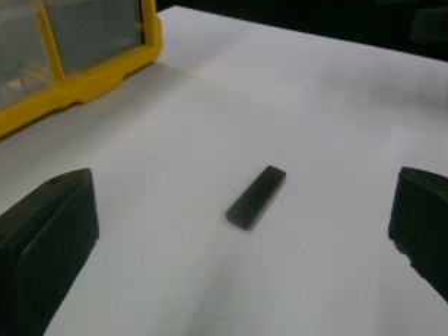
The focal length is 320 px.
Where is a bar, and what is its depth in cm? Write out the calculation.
Location: (256, 197)
Endpoints: (247, 189), (266, 203)
Size in pixels = √((266 - 247)² + (203 - 189)²) = 24 px
Physical size ≈ 1.6 cm
Distance from the camera = focal length × physical size / size in pixels = 320 × 1.6 / 24 = 21.3 cm
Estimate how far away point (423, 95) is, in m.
0.359
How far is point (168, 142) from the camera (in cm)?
27.3
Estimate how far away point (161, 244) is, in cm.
19.5
